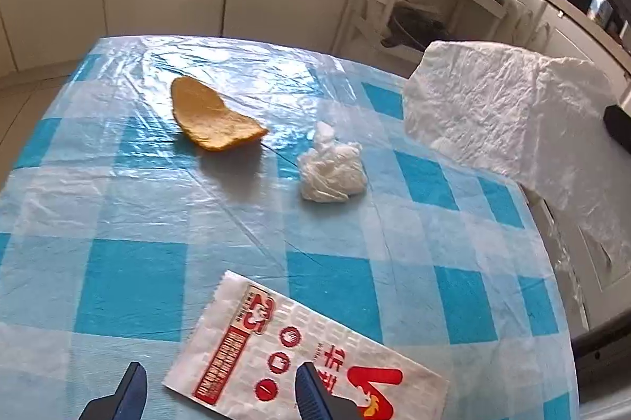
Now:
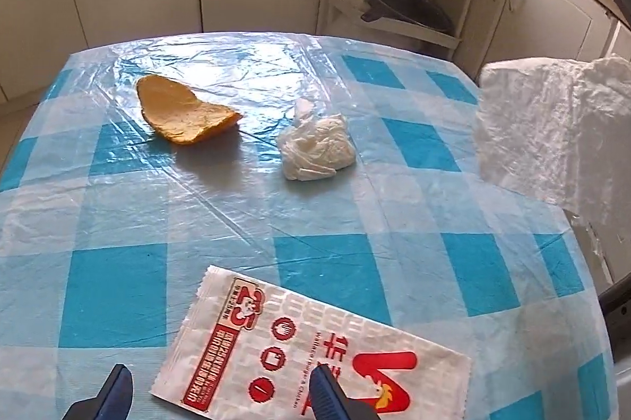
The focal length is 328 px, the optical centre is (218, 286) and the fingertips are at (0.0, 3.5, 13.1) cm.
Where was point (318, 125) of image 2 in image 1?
[337, 151]
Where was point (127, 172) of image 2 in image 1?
[151, 168]
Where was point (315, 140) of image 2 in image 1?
[333, 166]
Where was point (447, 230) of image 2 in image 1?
[440, 264]
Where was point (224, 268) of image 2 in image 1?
[239, 274]
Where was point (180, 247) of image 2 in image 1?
[199, 250]
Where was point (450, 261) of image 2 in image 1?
[440, 293]
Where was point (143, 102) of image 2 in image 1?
[174, 102]
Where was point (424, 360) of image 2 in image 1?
[408, 378]
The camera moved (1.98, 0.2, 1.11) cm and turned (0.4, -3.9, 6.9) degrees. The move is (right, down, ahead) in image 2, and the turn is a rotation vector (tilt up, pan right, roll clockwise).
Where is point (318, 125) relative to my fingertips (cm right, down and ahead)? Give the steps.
In image 1: (337, 151)
Lens distortion: large, but it mostly cancels out here
Without the rotation = (337, 151) rotated by (-0.4, 3.9, -6.9) degrees = (345, 135)
Shift in x = 345 - 318 = 27 px
Pixels from centre = 345 - 218 = 127 px
Depth = (focal length · move right - pixels from centre · move ahead) / shift = (328 · 1.98 - 127 · 1.11) / 27 = (649.44 - 140.97) / 27 = 508.47 / 27 = 18.8 cm
Right of the camera ≈ 6.5 cm
Down from the camera ≈ -10.5 cm
Offset = (right, down, depth) - fingertips = (6.5, -10.5, 18.8) - (0.0, 3.5, 13.1) = (6.5, -14.0, 5.7) cm
Is that point where the fingertips would close? no
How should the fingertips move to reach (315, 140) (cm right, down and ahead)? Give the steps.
In image 1: (333, 166)
Lens distortion: large, but it mostly cancels out here
Without the rotation = (333, 166) rotated by (-0.4, 3.9, -6.9) degrees = (343, 151)
Shift in x = 343 - 315 = 28 px
Pixels from centre = 343 - 218 = 125 px
Depth = (focal length · move right - pixels from centre · move ahead) / shift = (328 · 1.98 - 125 · 1.11) / 28 = (649.44 - 138.75) / 28 = 510.69 / 28 = 18.2 cm
Right of the camera ≈ 6.0 cm
Down from the camera ≈ -9.0 cm
Offset = (right, down, depth) - fingertips = (6.0, -9.0, 18.2) - (0.0, 3.5, 13.1) = (6.0, -12.5, 5.1) cm
Is that point where the fingertips would close? no
